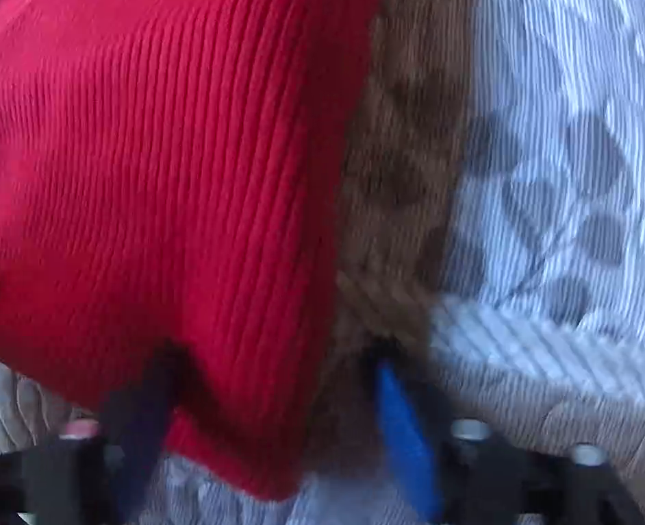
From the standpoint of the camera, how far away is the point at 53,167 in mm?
127

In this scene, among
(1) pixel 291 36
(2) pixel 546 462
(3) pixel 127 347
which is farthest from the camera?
(3) pixel 127 347

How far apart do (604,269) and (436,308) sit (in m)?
0.05

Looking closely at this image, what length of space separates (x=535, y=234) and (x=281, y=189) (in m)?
0.07

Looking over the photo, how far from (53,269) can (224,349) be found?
0.07 metres

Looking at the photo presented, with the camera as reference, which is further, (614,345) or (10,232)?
(10,232)

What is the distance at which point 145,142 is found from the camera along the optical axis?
112mm

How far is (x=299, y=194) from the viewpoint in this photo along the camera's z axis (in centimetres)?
9.9

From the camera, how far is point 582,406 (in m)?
0.10

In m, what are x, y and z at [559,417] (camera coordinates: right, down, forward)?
(0.070, 0.045, 0.103)

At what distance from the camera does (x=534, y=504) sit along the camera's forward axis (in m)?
0.07

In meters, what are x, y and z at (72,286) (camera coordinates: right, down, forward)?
(-0.083, 0.009, 0.123)

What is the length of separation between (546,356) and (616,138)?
0.07m

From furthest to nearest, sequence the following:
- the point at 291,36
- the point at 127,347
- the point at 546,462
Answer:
the point at 127,347, the point at 291,36, the point at 546,462

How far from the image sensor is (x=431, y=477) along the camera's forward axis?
2.91 inches

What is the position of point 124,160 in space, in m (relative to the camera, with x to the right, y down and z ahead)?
(-0.061, -0.032, 0.117)

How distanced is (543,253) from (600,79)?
2.47 inches

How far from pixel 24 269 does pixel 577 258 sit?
18.6 cm

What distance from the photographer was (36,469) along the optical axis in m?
0.06

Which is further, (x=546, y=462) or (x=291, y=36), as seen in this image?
(x=291, y=36)

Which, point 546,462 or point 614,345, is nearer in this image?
point 546,462

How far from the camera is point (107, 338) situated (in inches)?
4.63

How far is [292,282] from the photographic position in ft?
0.33
